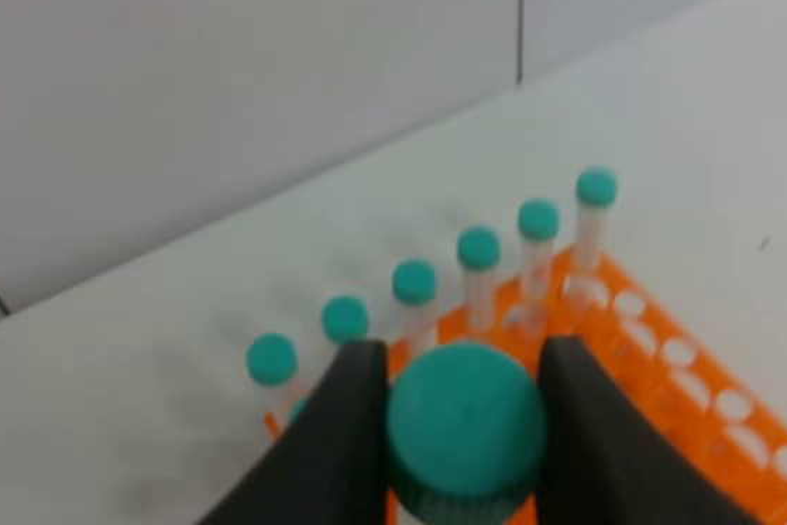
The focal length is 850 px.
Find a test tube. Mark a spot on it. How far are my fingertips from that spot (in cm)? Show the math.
Where the fingertips would meet: at (465, 399), depth ~ 12.4 cm
Test tube: at (463, 429), depth ~ 10.6 cm
Ahead = object depth - fingertip depth = 10.6 - 12.4 = -1.8 cm
Right of the fingertips ~ -0.1 cm
Down from the fingertips ~ -0.1 cm
Straight-line distance = sqrt(ahead**2 + right**2 + down**2) = sqrt((-1.8)**2 + (-0.1)**2 + (-0.1)**2) = 1.8 cm
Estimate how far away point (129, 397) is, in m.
0.528
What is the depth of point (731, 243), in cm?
59.2
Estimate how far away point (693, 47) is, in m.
0.771
